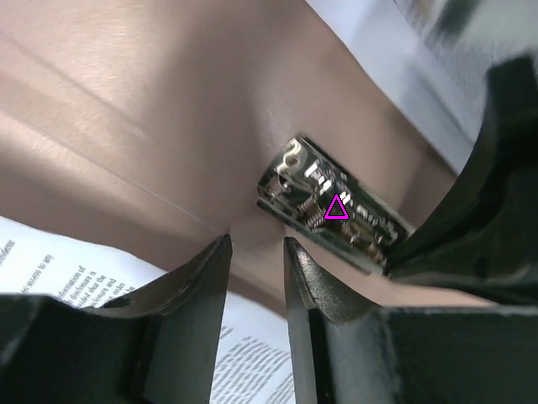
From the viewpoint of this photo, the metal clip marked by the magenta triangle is 15.6 cm away.
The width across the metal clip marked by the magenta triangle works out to 3.5 cm.
